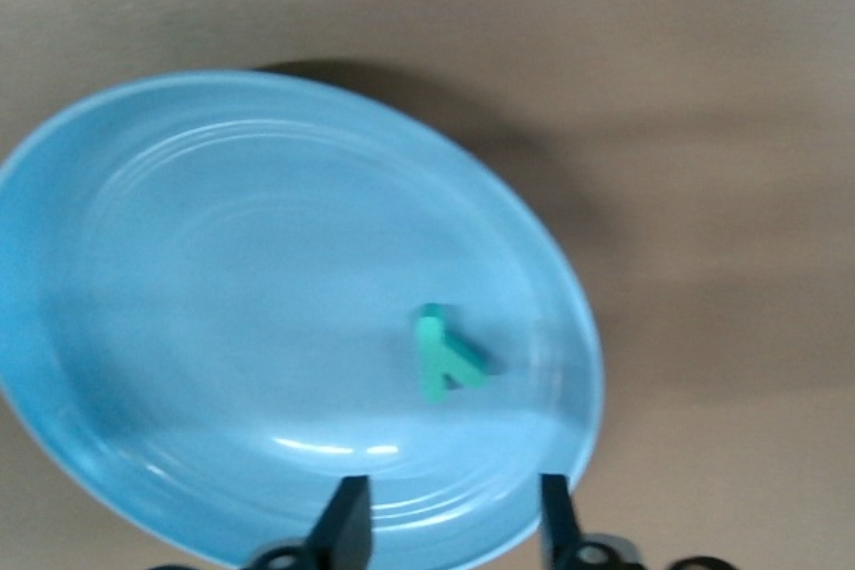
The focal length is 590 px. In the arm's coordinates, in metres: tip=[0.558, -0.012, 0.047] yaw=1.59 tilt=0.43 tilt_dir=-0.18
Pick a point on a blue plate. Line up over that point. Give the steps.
Blue plate: at (232, 246)
Spot straight below the gripper: (474, 393)
Error right in the image: about -0.075 m
Error up in the image: about 0.055 m
Image right, in the arm's axes = (cos(yaw), sin(yaw)) = (cos(1.59), sin(1.59)) = (-0.019, 1.000)
Image up, in the arm's axes = (-sin(yaw), cos(yaw)) = (-1.000, -0.019)
Move = error right * image right + error up * image up = -0.075 * (-0.019, 1.000) + 0.055 * (-1.000, -0.019) = (-0.054, -0.076) m
Target = tip + move = (0.558, -0.012) + (-0.054, -0.076) = (0.504, -0.088) m
Length of the move = sqrt((-0.054)^2 + (-0.076)^2) = 0.093 m
Lined up before moving (within 0.02 m)? 0.093 >= 0.02, so no
